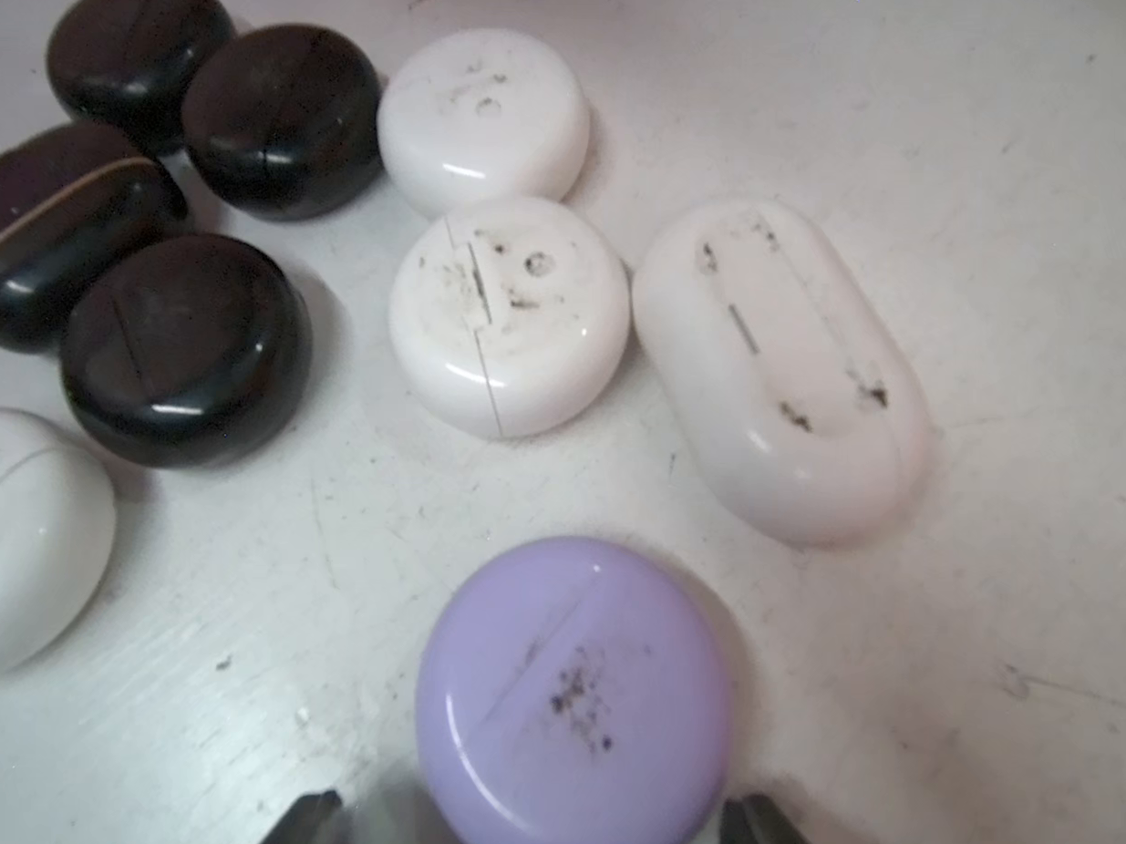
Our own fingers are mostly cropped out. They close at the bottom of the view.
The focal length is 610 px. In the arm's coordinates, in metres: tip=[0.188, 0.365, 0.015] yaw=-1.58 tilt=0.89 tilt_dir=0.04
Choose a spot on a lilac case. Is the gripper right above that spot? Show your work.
Lilac case: at (575, 714)
Where the gripper would land: (547, 832)
Offset right in the picture ≈ 0.005 m
Offset up in the picture ≈ 0.015 m
Picture right, in the arm's axes = (cos(yaw), sin(yaw)) = (cos(-1.58), sin(-1.58)) = (-0.009, -1.000)
Picture up, in the arm's axes = (-sin(yaw), cos(yaw)) = (1.000, -0.009)
Move = offset right × picture right + offset up × picture up = 0.005 × (-0.009, -1.000) + 0.015 × (1.000, -0.009) = (0.015, -0.005) m
Goal = tip + move = (0.188, 0.365) + (0.015, -0.005) = (0.203, 0.360) m
Distance to move = √(0.015² + (-0.005)²) = 0.016 m
Lined up (within 0.02 m)? 0.016 < 0.02, so yes
